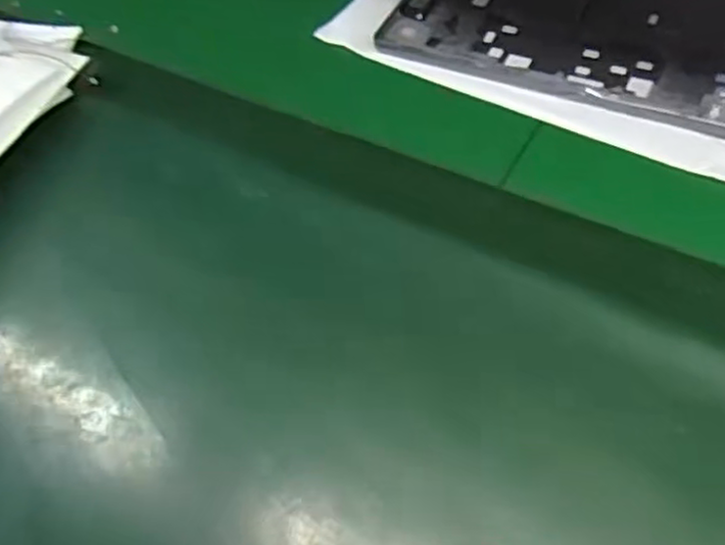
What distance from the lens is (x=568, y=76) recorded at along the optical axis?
0.422 metres

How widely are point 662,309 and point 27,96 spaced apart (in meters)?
0.381

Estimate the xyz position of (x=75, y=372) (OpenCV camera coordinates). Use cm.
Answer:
(-13.8, 5.0, 38.4)

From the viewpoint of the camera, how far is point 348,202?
15.38 inches

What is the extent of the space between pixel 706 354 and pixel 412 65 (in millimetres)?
258

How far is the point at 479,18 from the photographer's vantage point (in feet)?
1.539

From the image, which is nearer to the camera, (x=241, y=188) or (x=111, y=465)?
(x=111, y=465)

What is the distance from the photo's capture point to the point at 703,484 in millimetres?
277

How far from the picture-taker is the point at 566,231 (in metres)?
0.348

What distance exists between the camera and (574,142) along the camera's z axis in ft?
1.299

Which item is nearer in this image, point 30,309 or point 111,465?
point 111,465

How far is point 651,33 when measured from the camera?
0.431m

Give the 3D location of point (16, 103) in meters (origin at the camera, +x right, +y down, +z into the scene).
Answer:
(-0.195, -0.098, 0.453)

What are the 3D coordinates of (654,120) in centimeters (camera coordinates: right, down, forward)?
(17.2, -8.9, 39.1)

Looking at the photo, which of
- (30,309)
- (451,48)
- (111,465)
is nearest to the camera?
(111,465)

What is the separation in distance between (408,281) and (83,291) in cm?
17.8

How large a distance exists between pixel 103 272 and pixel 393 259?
16.1cm

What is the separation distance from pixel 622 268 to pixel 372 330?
12.7cm

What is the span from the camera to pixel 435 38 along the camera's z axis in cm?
46.3

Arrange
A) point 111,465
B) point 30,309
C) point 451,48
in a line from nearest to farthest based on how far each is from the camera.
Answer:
point 111,465
point 30,309
point 451,48

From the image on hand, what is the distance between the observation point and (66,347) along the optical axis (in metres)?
0.396

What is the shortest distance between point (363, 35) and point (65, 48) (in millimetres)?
190
